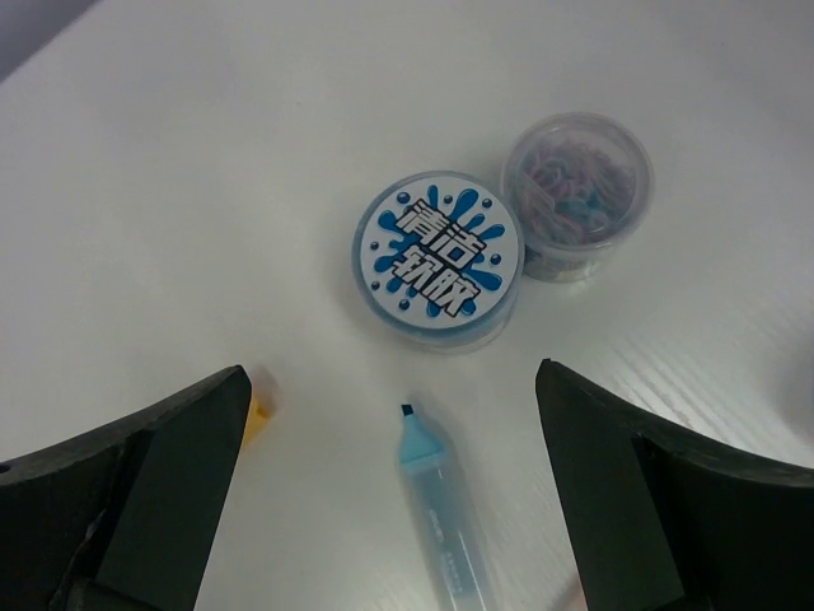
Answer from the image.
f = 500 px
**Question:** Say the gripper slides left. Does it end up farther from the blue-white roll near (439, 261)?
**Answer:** Yes

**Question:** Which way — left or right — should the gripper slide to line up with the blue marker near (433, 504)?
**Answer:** Right

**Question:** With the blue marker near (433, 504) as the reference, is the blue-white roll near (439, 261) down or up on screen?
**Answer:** Up

